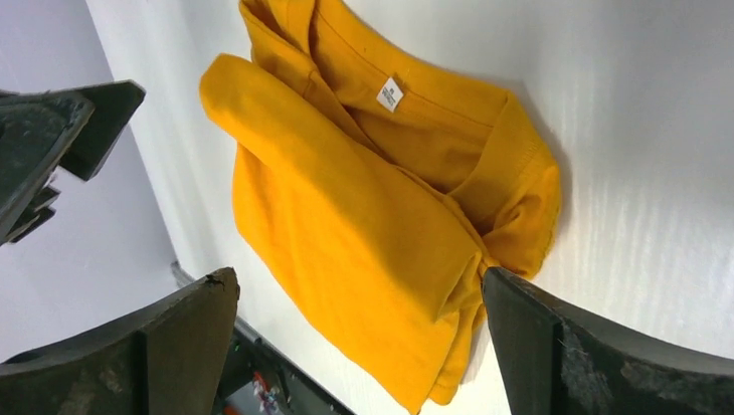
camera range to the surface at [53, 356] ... 7 cm.
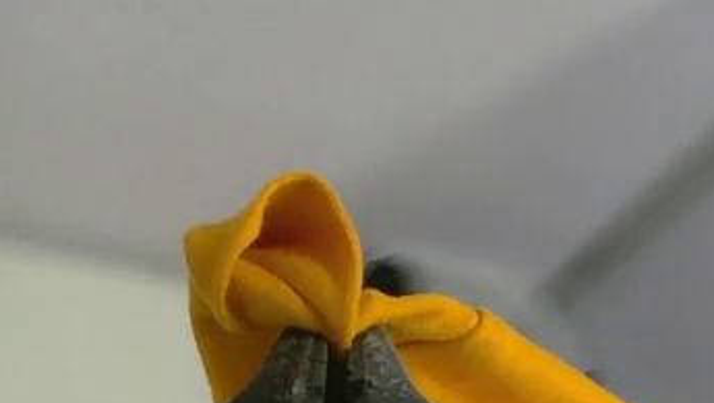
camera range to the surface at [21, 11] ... 64 cm.
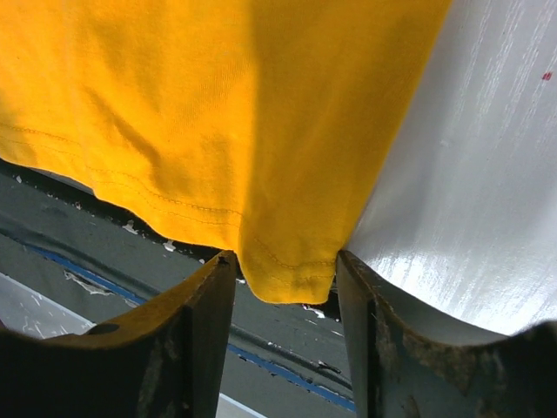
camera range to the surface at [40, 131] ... 18 cm.
